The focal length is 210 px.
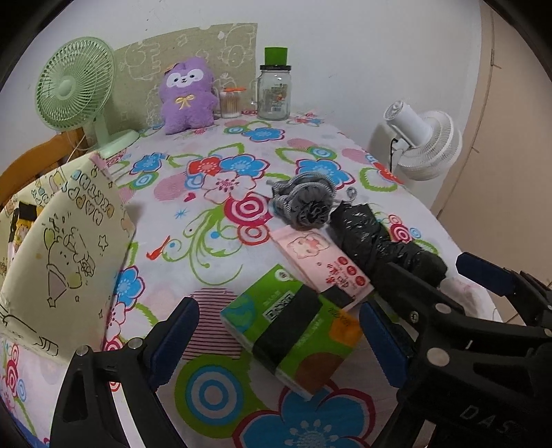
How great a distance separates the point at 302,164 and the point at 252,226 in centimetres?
14.5

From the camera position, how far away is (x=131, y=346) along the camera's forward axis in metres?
0.063

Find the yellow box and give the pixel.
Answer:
[69,252]

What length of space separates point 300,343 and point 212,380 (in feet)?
0.201

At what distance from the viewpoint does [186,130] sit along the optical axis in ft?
1.349

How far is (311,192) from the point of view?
171 mm

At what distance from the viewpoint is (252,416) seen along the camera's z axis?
9.2cm

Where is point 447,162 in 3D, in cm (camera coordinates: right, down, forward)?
(50.8, -23.5, 45.2)

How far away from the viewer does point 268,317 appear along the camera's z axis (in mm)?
114

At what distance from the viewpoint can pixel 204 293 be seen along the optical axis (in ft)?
0.487

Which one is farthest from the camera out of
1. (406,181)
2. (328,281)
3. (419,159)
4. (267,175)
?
(406,181)

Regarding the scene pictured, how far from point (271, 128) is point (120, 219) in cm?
34.8

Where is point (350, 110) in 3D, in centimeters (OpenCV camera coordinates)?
(24.5, -44.5, 59.5)

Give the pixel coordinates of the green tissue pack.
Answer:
(293, 331)

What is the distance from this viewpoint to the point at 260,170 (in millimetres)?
271

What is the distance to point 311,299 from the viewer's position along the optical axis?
12.3cm

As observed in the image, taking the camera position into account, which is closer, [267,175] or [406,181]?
[267,175]

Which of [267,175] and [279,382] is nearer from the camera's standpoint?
[279,382]

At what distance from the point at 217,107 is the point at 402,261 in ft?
1.662
